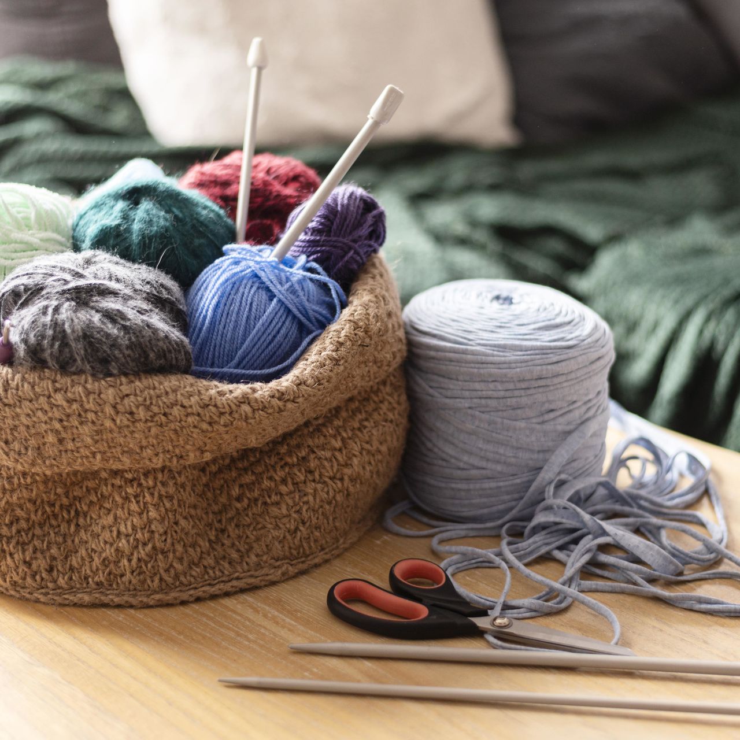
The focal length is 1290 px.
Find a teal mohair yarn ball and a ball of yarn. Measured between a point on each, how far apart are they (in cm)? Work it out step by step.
Teal mohair yarn ball: at (154, 227), depth ≈ 90.0 cm
Ball of yarn: at (501, 395), depth ≈ 94.9 cm
Offset in the image plane ≈ 27.4 cm
Depth offset = 94.9 - 90.0 = 4.9 cm
Distance = √(offset in the image plane² + depth offset²) = √(27.4² + 4.9²) = 27.8 cm
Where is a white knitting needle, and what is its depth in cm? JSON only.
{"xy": [250, 132], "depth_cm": 96.6}
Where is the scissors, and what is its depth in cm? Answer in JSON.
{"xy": [441, 611], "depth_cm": 87.1}
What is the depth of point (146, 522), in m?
0.86
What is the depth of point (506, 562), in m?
0.94
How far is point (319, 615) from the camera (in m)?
0.89
